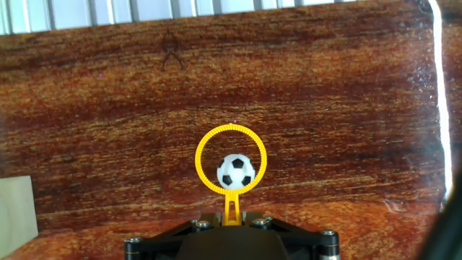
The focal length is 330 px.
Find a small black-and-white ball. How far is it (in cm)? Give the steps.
Position in the image: (236, 171)
Endpoints: (218, 180), (250, 163)
Span in the image = sqrt((250 - 218)**2 + (180 - 163)**2) = 36 px
Actual span ~ 3.3 cm
Depth = focal length * actual span / span in the image = 330 * 3.3 / 36 = 30.2 cm
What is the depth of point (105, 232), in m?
0.32
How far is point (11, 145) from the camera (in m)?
0.31
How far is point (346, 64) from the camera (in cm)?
32.2
